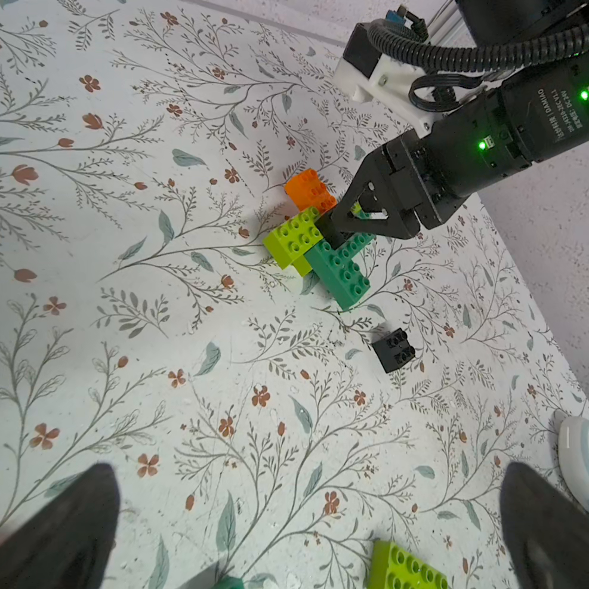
the lime green brick at (297, 236) offset from the gripper tips along pointing direction: 28 cm
lateral correction for the lime green brick at (297, 236): Left
